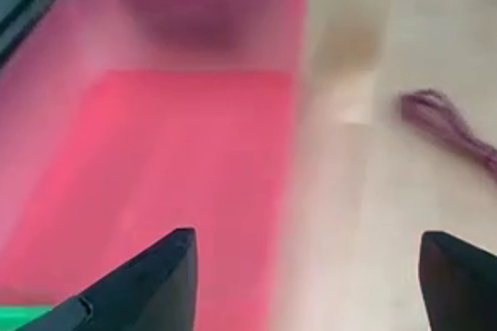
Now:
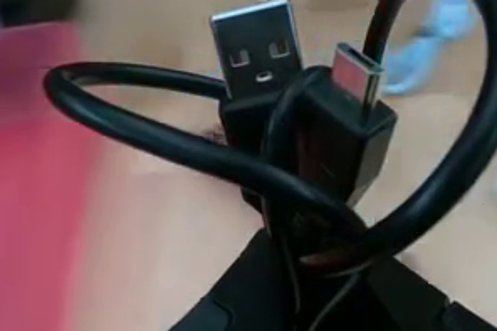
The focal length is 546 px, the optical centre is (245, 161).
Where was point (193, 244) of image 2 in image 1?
[395, 186]
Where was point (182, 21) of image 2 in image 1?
[371, 6]
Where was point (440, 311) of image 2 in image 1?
on the gripper
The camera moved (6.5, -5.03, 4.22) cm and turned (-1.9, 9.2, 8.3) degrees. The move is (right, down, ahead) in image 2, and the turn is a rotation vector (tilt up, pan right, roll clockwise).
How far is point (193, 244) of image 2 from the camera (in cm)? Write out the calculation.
Match in image 1: (395, 186)
Lens distortion: small
With the camera's turn undone = (395, 186) rotated by (1.9, -9.2, -8.3) degrees = (305, 152)
Shift in x = 305 - 193 = 112 px
Pixels from centre = 305 - 245 = 60 px
Depth = (focal length * move right - pixels from centre * move ahead) / shift = (546 * 6.5 - 60 * 4.22) / 112 = (3549 - 253.2) / 112 = 3295.8 / 112 = 29.4 cm
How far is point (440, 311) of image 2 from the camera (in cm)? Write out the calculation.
Match in image 1: it moves with the camera, so can't triangulate
Depth ~ 7.0 cm
